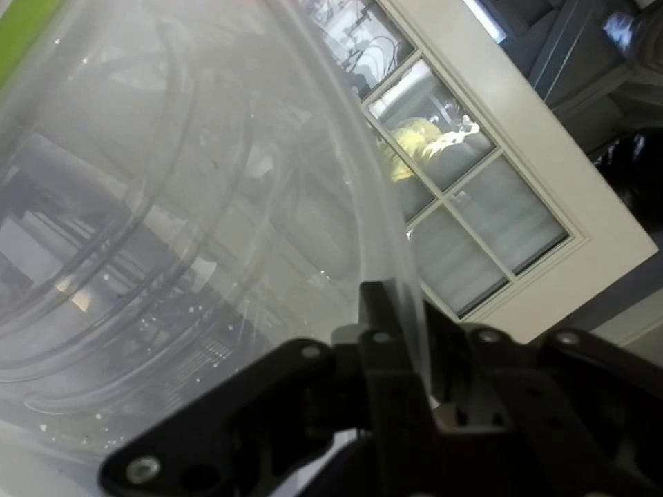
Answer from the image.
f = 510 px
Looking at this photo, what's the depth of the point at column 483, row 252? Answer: about 1.357 m
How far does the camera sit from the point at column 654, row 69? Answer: about 2.048 m
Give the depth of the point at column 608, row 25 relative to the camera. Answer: about 2.303 m
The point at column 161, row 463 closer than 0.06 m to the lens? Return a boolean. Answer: false
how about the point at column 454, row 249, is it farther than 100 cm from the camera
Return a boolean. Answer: true
